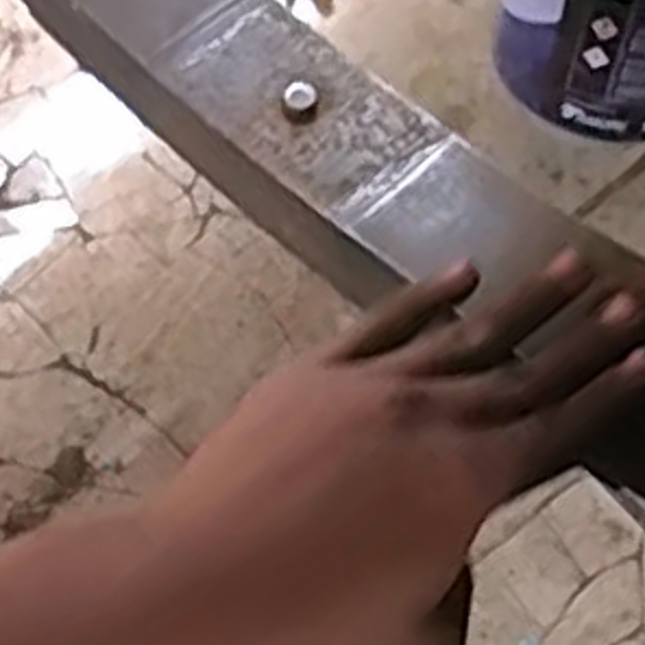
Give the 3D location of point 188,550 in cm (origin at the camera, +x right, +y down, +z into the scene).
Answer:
(-3.5, 6.0, 33.8)

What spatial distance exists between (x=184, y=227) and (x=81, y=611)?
1.463ft

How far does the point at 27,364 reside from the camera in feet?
2.315

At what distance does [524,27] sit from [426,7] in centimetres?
9.8

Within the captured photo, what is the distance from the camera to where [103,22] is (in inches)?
19.40

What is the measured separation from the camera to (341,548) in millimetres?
346

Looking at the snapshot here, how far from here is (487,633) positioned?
0.633 m

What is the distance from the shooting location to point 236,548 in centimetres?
34.1

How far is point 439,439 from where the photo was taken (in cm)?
35.8

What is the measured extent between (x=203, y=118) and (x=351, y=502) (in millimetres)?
191

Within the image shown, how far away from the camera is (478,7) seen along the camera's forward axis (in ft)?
2.745

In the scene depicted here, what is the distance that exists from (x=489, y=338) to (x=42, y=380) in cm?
36.4

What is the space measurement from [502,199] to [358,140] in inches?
2.29

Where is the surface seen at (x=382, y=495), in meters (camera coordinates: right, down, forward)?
(0.016, 0.047, 0.350)

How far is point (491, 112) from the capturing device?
31.19 inches

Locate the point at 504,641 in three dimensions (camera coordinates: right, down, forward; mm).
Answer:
(90, 158, 631)

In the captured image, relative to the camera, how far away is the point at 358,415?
0.358m
